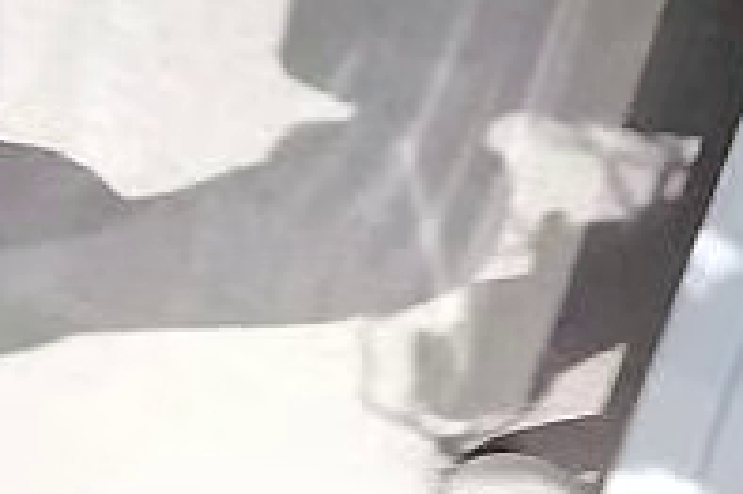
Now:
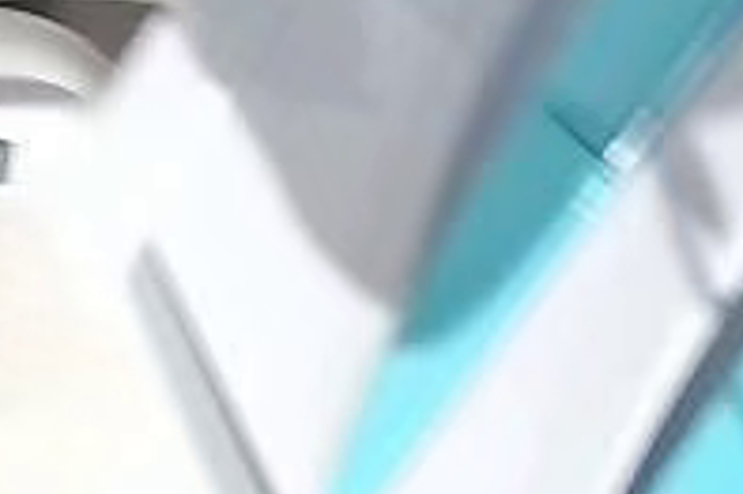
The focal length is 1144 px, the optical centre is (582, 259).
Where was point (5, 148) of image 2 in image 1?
out of view
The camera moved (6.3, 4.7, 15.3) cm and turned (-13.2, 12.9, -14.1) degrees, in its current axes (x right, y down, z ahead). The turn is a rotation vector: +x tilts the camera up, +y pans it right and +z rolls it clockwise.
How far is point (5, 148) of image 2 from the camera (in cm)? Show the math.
In image 1: out of view, so can't triangulate
Depth ~ 57.6 cm
